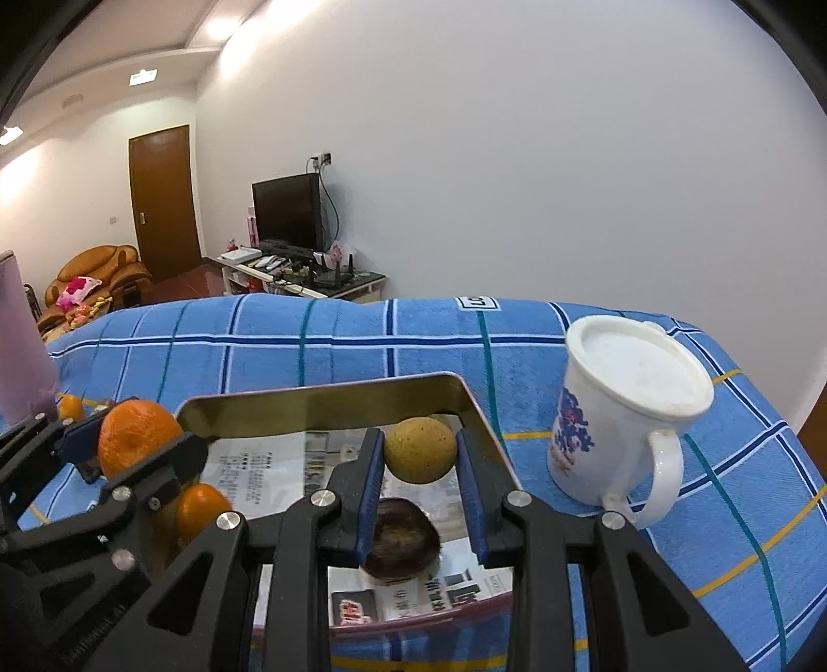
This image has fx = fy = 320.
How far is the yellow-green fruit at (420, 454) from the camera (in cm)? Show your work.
Real span ~ 2.4 cm
Edge pixels: (420, 417), (420, 484)
Span in the image = 484 - 417 = 67 px
Distance = focal length * real span / span in the image = 320 * 2.4 / 67 = 11.5 cm
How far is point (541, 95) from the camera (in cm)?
74.0
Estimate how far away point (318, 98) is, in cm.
130.5
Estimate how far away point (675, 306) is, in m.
0.768
